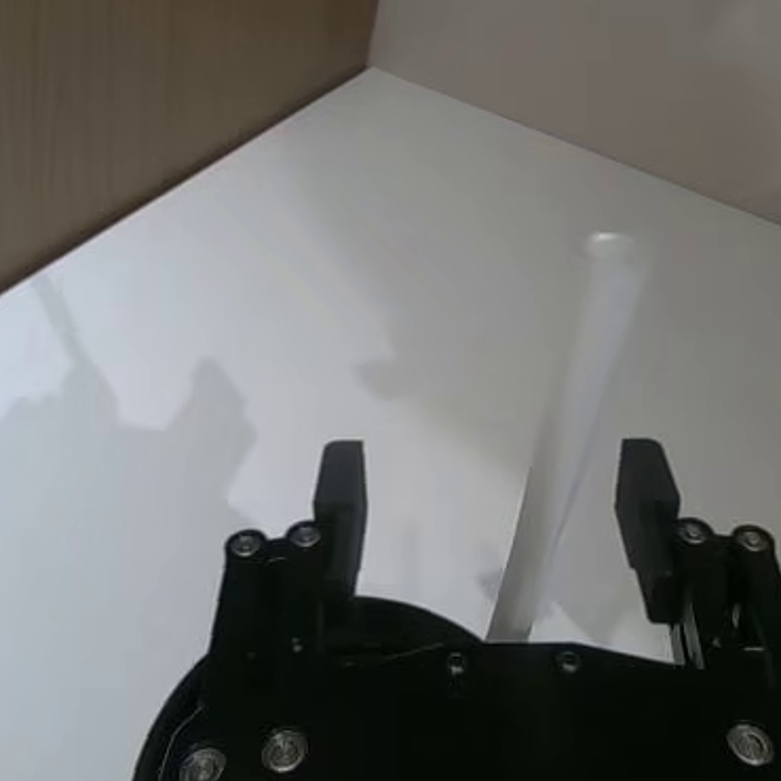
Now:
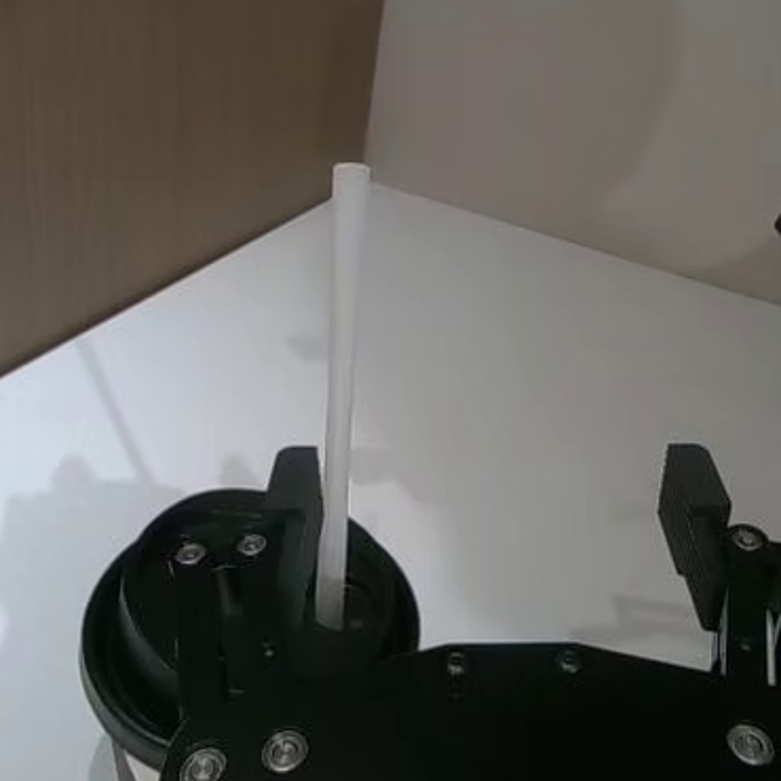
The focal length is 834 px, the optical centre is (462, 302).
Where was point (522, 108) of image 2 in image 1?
[560, 0]
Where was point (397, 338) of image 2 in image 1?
[424, 275]
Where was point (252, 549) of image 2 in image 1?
on the gripper
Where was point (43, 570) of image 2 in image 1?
[25, 600]
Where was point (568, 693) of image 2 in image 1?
on the gripper
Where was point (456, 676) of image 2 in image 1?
on the gripper
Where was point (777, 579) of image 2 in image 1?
on the gripper
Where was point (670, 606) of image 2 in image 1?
hidden
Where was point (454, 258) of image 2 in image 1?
[477, 173]
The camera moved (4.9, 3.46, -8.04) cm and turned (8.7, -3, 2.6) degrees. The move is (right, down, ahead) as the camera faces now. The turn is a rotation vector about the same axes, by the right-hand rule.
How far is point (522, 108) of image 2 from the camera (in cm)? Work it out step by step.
In image 1: (560, 0)
Lens distortion: small
Corrected for the turn = (560, 0) rotated by (-8.7, 3, -2.6) degrees = (589, 130)
Disparity in x = 589 - 522 = 67 px
Pixels from centre = 589 - 462 = 127 px
Depth = (focal length * move right - pixels from centre * move ahead) / disparity = (834 * 4.9 - 127 * (-8.04)) / 67 = (4086.6 - (-1021.08)) / 67 = 5107.68 / 67 = 76.2 cm
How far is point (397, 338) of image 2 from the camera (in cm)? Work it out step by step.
In image 1: (424, 275)
Lens distortion: small
Corrected for the turn = (424, 275) rotated by (-8.7, 3, -2.6) degrees = (469, 403)
Disparity in x = 469 - 397 = 72 px
Pixels from centre = 469 - 462 = 7 px
Depth = (focal length * move right - pixels from centre * move ahead) / disparity = (834 * 4.9 - 7 * (-8.04)) / 72 = (4086.6 - (-56.28)) / 72 = 4142.88 / 72 = 57.5 cm
